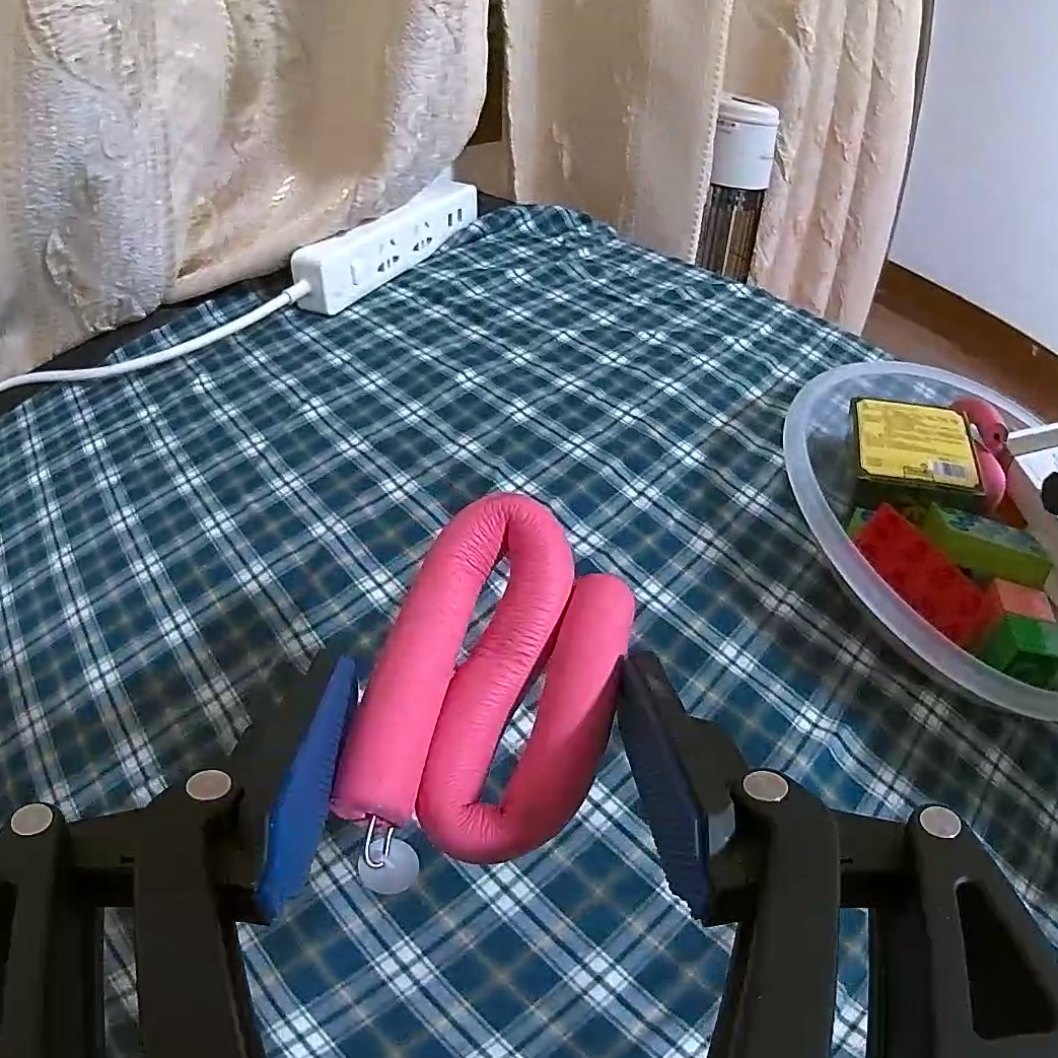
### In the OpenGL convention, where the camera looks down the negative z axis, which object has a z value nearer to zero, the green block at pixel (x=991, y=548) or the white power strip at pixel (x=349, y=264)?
The green block

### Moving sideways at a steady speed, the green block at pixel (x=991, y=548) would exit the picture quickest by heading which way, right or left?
Right

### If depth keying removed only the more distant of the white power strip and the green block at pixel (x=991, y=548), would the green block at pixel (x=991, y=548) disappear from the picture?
No

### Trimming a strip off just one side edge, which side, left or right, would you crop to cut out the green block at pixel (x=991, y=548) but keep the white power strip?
Right

